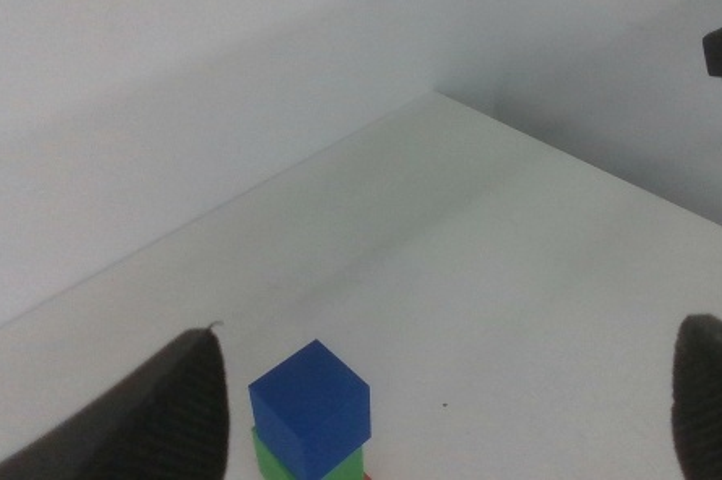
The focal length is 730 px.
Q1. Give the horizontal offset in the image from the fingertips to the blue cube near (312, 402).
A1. 0.069 m left

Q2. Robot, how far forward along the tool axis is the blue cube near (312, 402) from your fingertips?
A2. 0.247 m

